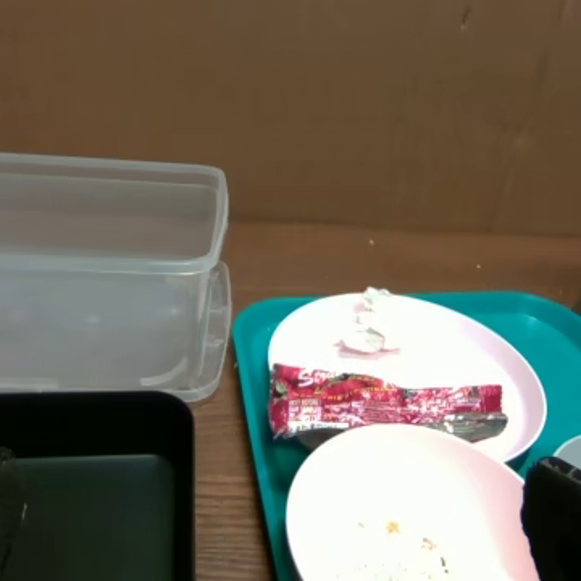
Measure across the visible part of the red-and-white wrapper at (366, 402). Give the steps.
Actual span ≈ 13.2 cm
Opposite edges: (270, 401), (501, 405)
Apparent span = √((501 - 270)² + (405 - 401)²) = 231 px
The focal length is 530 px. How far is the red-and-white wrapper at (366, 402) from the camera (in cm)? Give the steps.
Distance from the camera = focal length · actual span / apparent span = 530 · 13.2 / 231 = 30.3 cm
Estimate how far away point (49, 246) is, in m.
0.472
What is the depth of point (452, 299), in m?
0.464
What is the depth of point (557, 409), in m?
0.364
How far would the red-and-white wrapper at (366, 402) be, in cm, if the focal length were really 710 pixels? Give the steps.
Distance from the camera = focal length · actual span / apparent span = 710 · 13.2 / 231 = 40.6 cm
